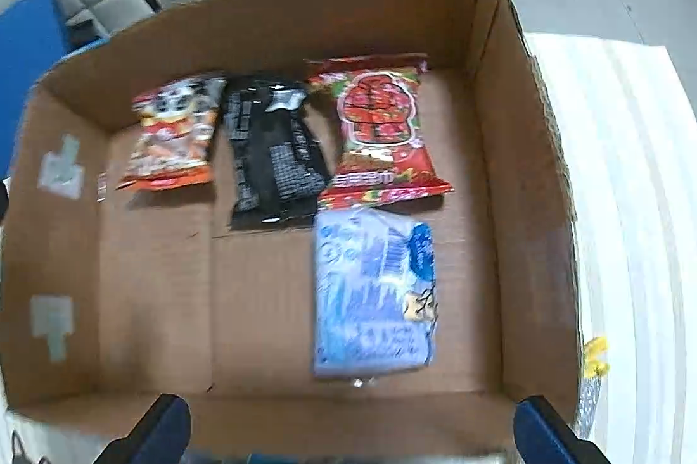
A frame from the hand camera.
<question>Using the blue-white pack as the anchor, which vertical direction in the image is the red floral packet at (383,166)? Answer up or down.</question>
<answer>up</answer>
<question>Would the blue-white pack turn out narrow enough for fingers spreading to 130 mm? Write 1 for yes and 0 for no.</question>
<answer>1</answer>
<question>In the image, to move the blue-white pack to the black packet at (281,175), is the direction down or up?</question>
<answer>up</answer>
